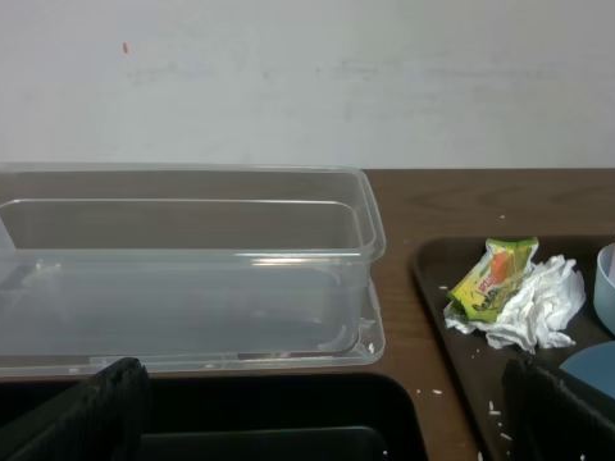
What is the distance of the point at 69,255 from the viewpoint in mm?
256

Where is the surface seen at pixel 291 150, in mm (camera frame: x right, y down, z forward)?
(-22, -114, 594)

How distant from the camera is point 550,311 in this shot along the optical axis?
31.8 centimetres

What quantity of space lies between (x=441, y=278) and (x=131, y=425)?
1.110 ft

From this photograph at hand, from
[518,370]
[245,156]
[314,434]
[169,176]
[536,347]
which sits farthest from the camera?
[245,156]

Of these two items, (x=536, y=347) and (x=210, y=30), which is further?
(x=210, y=30)

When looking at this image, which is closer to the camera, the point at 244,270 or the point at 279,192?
the point at 244,270

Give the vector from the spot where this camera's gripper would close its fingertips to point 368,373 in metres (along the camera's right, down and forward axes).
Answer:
(0.033, 0.050, 0.147)

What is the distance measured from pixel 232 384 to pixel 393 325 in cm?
14.7

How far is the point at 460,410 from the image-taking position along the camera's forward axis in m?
0.268

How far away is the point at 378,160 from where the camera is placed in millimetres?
608

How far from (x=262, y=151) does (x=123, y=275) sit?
14.17 inches

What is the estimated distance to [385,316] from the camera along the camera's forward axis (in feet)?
1.133

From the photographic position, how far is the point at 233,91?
1.805 feet

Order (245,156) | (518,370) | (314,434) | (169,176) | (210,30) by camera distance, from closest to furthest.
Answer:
(518,370), (314,434), (169,176), (210,30), (245,156)

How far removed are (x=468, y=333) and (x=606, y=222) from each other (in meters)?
0.295

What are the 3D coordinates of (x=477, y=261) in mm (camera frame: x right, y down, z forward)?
(169, 31, 407)

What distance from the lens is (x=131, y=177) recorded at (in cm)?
36.9

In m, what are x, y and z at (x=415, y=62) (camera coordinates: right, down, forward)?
(0.143, -0.222, 0.540)

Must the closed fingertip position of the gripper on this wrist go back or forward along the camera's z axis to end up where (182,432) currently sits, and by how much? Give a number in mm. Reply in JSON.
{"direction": "forward", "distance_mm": 163}

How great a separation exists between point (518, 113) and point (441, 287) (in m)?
0.351

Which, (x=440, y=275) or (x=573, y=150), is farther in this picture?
(x=573, y=150)

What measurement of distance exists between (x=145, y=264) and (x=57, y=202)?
175 mm

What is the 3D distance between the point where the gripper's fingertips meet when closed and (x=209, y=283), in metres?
0.187

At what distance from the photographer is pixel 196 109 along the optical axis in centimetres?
56.0

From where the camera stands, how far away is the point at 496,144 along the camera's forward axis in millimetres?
604

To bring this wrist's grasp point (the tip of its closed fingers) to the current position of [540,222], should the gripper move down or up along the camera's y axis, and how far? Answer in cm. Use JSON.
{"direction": "up", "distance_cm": 4.4}
